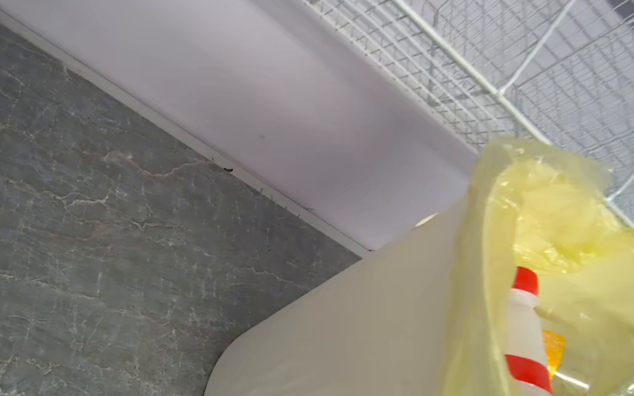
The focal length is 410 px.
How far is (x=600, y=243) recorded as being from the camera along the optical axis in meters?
0.332

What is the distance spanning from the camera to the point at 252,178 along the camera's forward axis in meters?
0.552

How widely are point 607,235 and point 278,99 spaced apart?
0.321 metres

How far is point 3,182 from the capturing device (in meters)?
0.337

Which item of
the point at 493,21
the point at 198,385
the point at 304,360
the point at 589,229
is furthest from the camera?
the point at 493,21

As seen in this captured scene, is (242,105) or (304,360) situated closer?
(304,360)

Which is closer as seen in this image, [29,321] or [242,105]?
[29,321]

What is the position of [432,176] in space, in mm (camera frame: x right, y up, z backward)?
(134, 21, -564)

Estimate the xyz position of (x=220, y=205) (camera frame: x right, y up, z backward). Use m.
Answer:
(-0.120, -0.010, -0.495)

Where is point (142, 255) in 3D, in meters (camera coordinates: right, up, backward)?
(-0.181, -0.056, -0.398)

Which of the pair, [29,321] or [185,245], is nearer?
[29,321]

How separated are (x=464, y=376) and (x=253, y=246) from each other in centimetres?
34.4

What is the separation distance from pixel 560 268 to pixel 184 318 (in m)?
0.322

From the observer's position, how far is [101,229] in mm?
382

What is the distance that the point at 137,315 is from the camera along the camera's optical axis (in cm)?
36.7

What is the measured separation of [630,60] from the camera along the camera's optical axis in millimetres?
444

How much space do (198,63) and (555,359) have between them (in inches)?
16.57

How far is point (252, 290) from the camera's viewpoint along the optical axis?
471 millimetres

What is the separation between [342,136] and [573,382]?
1.032ft

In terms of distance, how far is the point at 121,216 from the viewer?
40.2cm

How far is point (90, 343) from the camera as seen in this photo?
32.6cm

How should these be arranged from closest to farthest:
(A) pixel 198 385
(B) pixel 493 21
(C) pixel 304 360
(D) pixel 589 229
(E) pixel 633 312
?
(C) pixel 304 360, (D) pixel 589 229, (E) pixel 633 312, (A) pixel 198 385, (B) pixel 493 21

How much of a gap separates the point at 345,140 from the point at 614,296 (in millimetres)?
289
